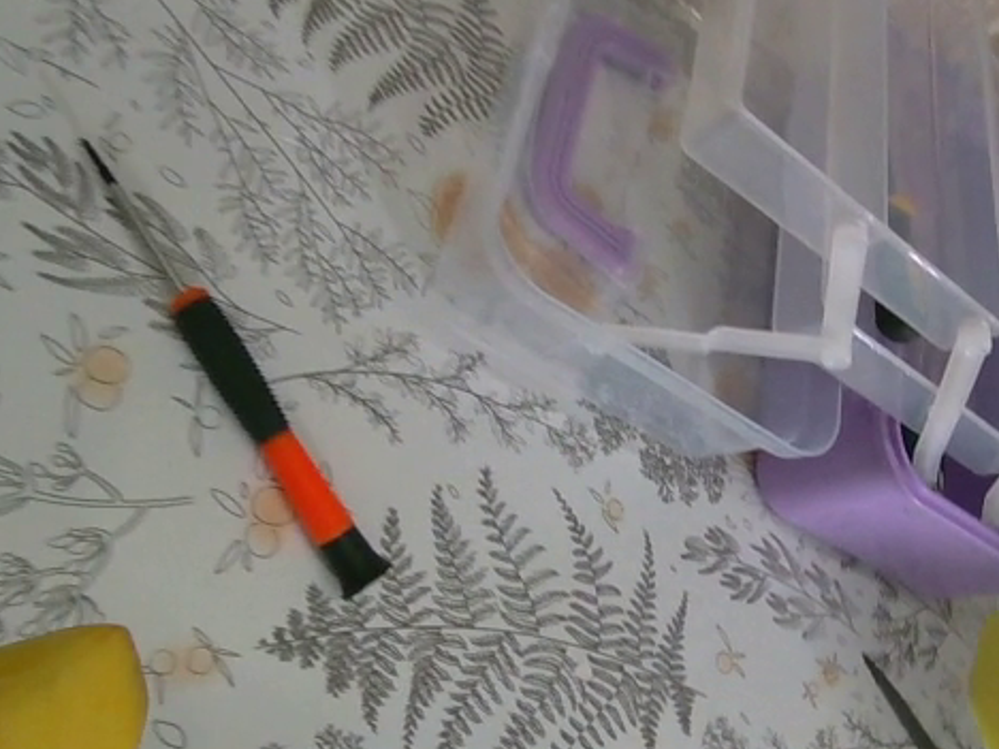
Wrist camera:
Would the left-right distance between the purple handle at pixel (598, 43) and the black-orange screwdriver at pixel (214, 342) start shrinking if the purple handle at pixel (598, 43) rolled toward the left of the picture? yes
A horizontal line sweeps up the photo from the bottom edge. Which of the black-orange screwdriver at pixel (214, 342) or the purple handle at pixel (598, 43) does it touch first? the black-orange screwdriver
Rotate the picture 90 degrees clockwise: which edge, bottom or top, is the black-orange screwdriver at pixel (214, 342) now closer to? top
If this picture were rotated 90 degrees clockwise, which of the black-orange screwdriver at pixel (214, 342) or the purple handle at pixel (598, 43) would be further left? the black-orange screwdriver
